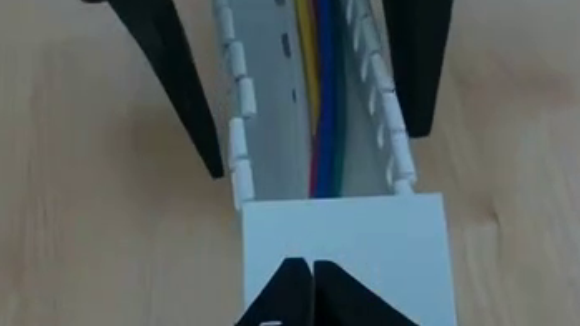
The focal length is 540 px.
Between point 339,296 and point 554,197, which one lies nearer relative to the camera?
point 339,296

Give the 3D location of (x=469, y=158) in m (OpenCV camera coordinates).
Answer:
(0.069, -0.001, 0.214)

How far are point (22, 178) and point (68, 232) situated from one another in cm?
3.1

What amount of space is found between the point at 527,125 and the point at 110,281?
0.568 ft

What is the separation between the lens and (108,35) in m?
0.241

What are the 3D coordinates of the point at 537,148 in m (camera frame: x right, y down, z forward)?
(0.096, -0.005, 0.216)

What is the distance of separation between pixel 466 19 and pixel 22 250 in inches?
8.23

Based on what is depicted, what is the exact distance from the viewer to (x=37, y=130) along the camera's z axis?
0.719ft

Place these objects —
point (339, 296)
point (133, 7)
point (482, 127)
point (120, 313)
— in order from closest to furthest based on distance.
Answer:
point (339, 296), point (133, 7), point (120, 313), point (482, 127)

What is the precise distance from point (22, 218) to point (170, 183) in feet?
0.196

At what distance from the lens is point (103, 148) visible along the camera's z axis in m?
0.215

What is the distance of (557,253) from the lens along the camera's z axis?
194mm

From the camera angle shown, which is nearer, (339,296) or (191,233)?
(339,296)

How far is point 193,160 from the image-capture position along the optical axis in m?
0.212

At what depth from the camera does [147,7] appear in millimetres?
154

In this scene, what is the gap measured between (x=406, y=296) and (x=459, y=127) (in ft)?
0.397

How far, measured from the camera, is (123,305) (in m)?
0.190

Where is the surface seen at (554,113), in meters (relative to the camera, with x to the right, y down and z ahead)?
(0.105, -0.019, 0.223)

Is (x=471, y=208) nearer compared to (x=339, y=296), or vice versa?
(x=339, y=296)

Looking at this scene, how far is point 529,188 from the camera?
208 millimetres

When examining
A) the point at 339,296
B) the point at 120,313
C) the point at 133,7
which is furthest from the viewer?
the point at 120,313

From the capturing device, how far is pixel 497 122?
0.726ft

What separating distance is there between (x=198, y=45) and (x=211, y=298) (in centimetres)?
11.2
